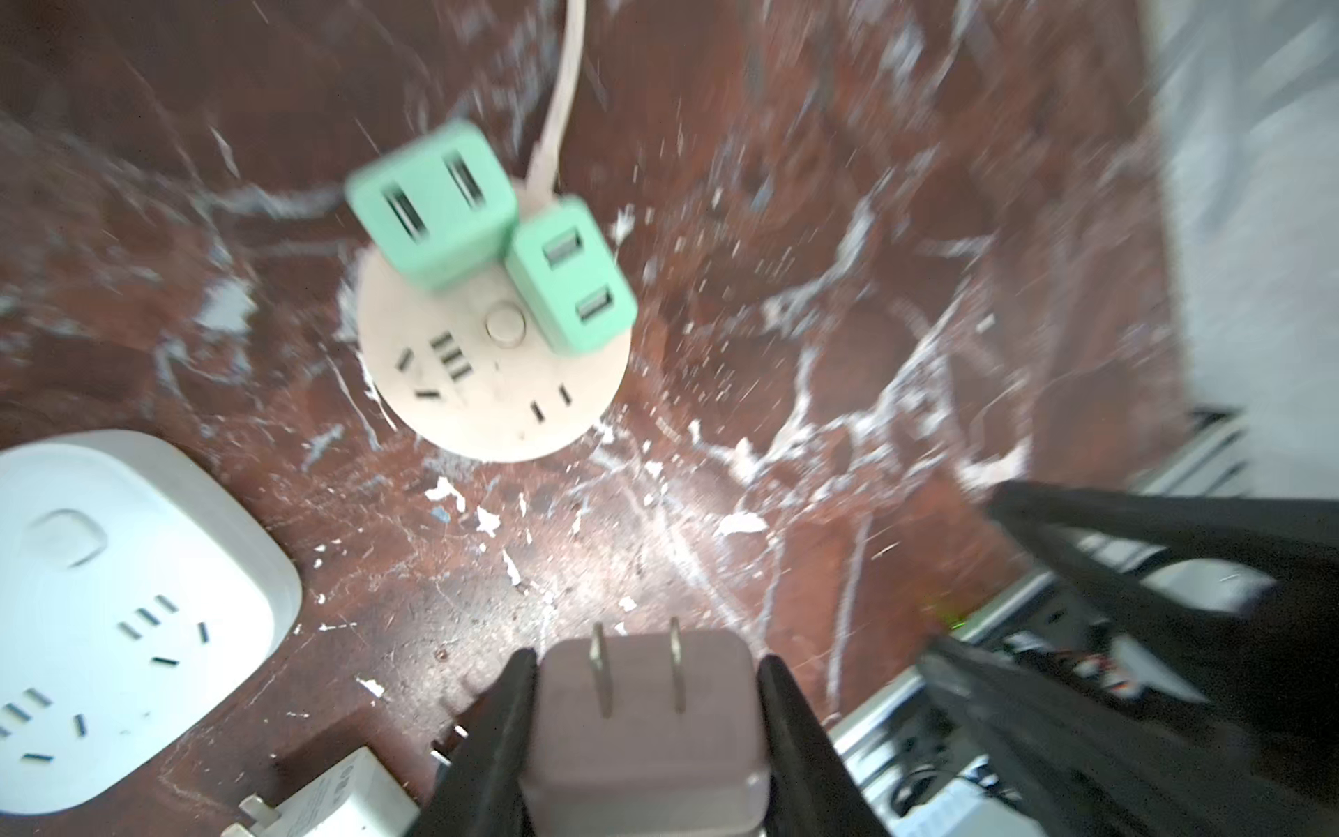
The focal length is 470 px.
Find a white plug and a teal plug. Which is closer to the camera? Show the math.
White plug: pixel (356, 803), depth ≈ 18.6 cm
Teal plug: pixel (434, 196), depth ≈ 13.1 cm
Comparison: 13.1 < 18.6
Closer: teal plug
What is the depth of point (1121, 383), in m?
0.357
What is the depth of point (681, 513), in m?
0.249
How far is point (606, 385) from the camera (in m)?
0.198
